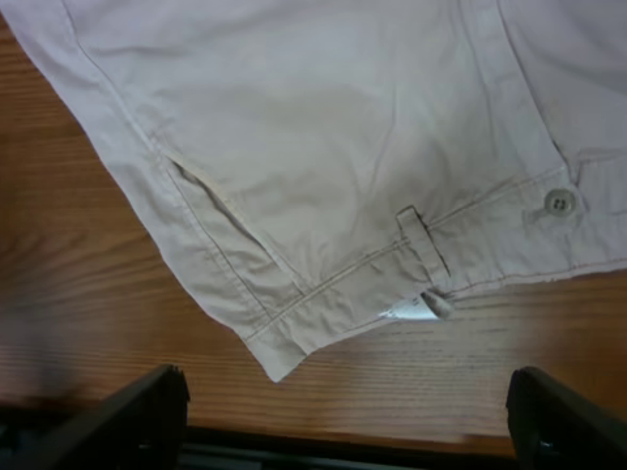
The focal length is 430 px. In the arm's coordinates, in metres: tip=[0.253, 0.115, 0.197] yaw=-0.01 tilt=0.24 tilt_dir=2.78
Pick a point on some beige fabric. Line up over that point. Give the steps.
Beige fabric: at (340, 141)
Going straight down, the gripper lands at: (418, 183)
Error right in the picture ~ -0.053 m
Error up in the picture ~ 0.026 m
Picture right, in the arm's axes = (cos(yaw), sin(yaw)) = (cos(-0.01), sin(-0.01)) = (1.000, -0.010)
Picture up, in the arm's axes = (-sin(yaw), cos(yaw)) = (0.010, 1.000)
Move = error right * picture right + error up * picture up = -0.053 * (1.000, -0.010) + 0.026 * (0.010, 1.000) = (-0.053, 0.027) m
New position = tip + move = (0.253, 0.115) + (-0.053, 0.027) = (0.200, 0.142) m
Length of the move = sqrt((-0.053)**2 + 0.027**2) = 0.059 m
Lined up to begin with (within 0.02 m)? 0.059 >= 0.02, so no
